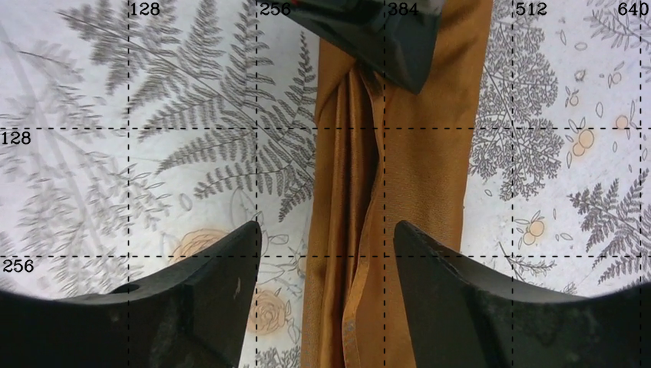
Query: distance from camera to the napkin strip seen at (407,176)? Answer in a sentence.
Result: By my estimate, the napkin strip seen at (407,176) is 17.4 centimetres from the camera.
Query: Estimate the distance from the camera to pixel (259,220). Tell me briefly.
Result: The camera's distance to pixel (259,220) comes out to 17.9 centimetres.
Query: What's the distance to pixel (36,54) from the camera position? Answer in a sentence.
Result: By my estimate, pixel (36,54) is 15.3 centimetres from the camera.
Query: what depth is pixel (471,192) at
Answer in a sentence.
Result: Seen from the camera, pixel (471,192) lies at a depth of 19.1 centimetres.
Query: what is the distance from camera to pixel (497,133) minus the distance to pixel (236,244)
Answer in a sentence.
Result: Compared with pixel (236,244), pixel (497,133) is farther from the lens by 7.5 centimetres.
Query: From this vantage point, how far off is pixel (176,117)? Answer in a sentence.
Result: From the viewpoint of this photo, pixel (176,117) is 16.5 centimetres away.
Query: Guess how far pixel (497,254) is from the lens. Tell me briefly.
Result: Measured from the camera, pixel (497,254) is 20.0 centimetres away.
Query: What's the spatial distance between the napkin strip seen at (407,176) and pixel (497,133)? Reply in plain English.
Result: Straight-line distance, the napkin strip seen at (407,176) to pixel (497,133): 6.2 centimetres.
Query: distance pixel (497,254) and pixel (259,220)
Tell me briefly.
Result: Straight-line distance, pixel (497,254) to pixel (259,220): 14.3 centimetres.
